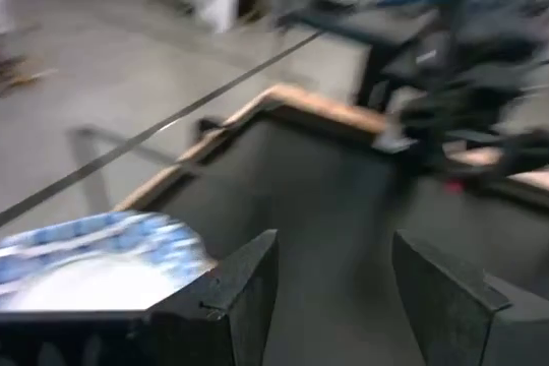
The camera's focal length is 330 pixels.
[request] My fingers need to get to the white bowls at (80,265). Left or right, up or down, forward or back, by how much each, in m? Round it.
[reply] 0.23 m left, 0.12 m down and 0.17 m forward
